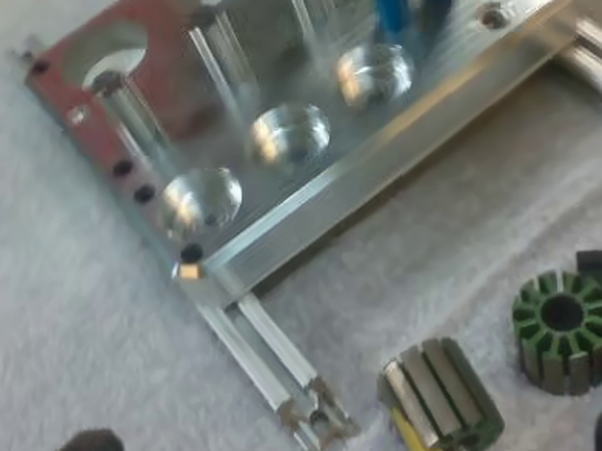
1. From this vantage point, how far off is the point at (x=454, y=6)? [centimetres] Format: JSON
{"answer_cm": 44.2}
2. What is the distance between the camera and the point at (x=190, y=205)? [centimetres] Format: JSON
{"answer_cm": 42.5}
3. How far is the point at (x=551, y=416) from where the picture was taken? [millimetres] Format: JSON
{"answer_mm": 385}
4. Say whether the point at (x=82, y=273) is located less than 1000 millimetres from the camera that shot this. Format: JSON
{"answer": true}
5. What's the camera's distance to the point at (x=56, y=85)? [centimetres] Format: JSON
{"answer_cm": 48.8}
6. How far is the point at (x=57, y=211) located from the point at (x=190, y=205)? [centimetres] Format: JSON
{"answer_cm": 11.9}
